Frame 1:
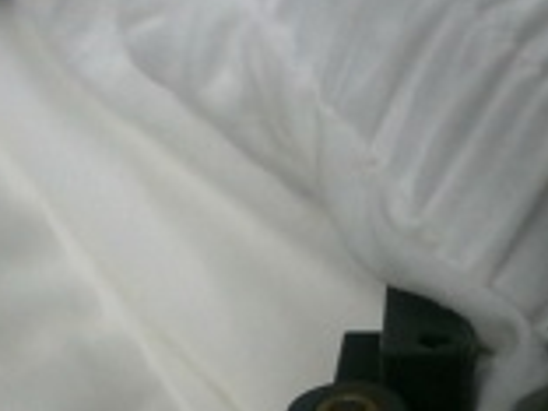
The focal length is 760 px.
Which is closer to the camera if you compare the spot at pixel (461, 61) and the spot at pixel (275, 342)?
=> the spot at pixel (461, 61)
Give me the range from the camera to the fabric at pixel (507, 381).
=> 8.2 centimetres
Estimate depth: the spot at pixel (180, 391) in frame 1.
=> 13.2 centimetres
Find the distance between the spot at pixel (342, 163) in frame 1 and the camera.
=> 9.3 centimetres
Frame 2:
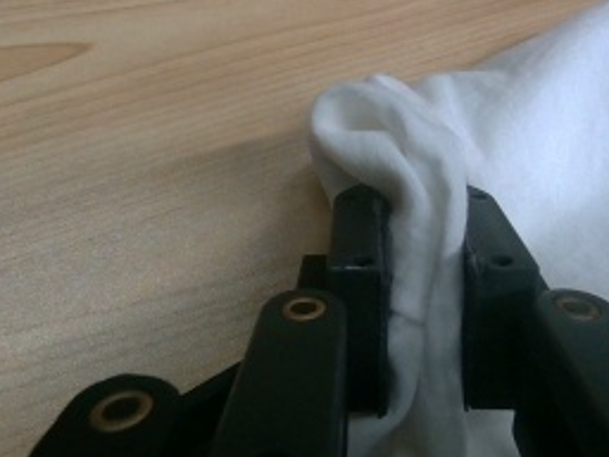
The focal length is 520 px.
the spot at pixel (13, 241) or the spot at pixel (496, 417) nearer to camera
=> the spot at pixel (496, 417)
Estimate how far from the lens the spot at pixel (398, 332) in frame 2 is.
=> 8.4 centimetres
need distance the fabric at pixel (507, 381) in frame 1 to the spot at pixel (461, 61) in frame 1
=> 3.6 centimetres
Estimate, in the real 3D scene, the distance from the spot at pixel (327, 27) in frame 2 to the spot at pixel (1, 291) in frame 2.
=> 9.4 centimetres
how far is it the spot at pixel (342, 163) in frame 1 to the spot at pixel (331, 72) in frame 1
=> 1.1 centimetres
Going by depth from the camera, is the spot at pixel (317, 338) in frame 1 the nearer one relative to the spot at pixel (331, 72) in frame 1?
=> nope
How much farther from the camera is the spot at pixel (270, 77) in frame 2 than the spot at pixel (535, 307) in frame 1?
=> 3.9 centimetres
